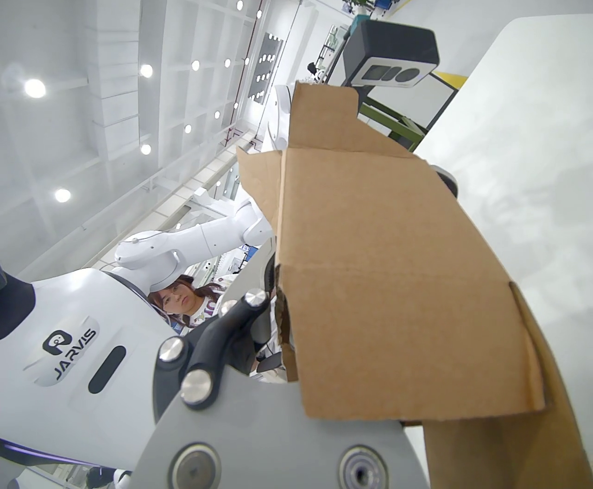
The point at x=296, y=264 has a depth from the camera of seven centimetres.
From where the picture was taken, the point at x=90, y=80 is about three hundred thirty-six centimetres away.
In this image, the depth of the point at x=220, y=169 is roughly six hundred nineteen centimetres.
